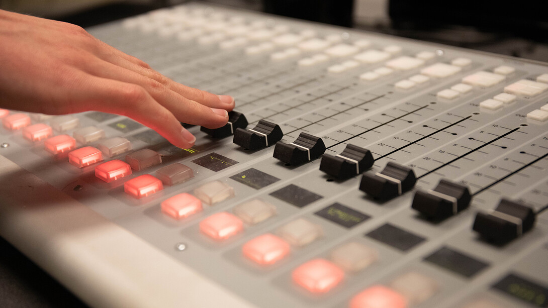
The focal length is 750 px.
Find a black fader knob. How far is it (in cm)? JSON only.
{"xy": [505, 222], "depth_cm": 26.6}
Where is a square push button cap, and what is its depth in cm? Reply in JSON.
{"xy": [317, 276], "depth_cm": 25.8}
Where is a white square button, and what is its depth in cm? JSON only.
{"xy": [300, 232], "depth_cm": 28.1}
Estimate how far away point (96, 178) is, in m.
0.349
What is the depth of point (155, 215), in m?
0.311
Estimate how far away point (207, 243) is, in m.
0.288
